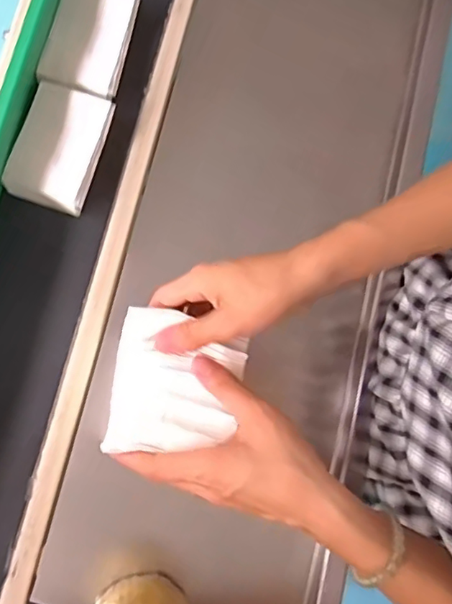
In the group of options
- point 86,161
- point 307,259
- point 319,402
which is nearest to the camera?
point 307,259

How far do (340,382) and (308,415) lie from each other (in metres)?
0.050

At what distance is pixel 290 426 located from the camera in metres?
0.394

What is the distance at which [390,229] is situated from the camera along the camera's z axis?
1.315ft

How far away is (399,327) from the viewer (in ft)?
1.465

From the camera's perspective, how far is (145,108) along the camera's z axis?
0.530 meters

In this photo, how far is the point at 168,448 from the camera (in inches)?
16.60

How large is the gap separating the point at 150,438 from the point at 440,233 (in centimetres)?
25.8

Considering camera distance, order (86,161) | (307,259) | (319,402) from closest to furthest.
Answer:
(307,259) → (86,161) → (319,402)

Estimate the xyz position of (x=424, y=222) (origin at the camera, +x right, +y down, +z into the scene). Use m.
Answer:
(0.136, -0.057, 0.404)

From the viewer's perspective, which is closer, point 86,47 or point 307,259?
point 307,259

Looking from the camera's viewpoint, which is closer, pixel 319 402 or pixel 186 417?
pixel 186 417

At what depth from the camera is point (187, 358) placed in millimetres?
436

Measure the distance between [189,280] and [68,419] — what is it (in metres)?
0.171

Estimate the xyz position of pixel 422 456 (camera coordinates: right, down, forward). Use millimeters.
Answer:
(125, 99, 386)

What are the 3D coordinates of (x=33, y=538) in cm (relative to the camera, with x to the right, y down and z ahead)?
(-16.8, 20.3, 47.3)

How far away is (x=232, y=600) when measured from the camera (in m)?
0.621

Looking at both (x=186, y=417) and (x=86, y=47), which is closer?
(x=186, y=417)

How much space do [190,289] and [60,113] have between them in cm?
21.7

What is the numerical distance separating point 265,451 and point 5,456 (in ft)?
0.932

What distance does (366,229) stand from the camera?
0.397 metres

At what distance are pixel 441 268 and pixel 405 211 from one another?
5.9 cm

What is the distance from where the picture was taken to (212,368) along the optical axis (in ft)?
1.360
